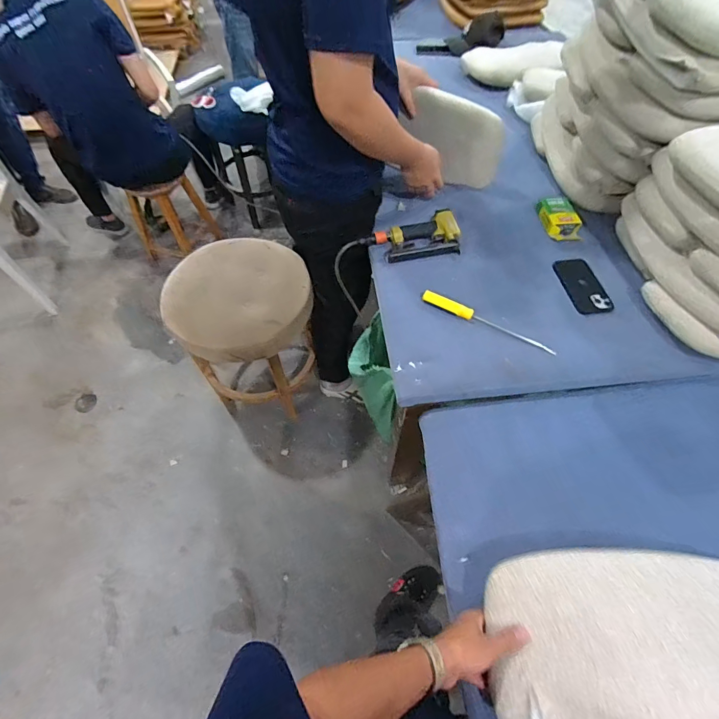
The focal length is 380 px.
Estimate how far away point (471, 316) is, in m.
0.795
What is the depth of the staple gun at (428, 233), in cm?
94.2
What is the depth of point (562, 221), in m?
0.963
